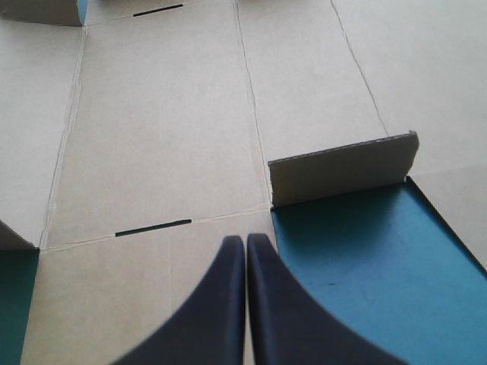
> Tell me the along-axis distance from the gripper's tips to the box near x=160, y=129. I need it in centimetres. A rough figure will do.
That'd be 22 cm.
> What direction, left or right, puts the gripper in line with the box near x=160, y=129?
Left, that's it.
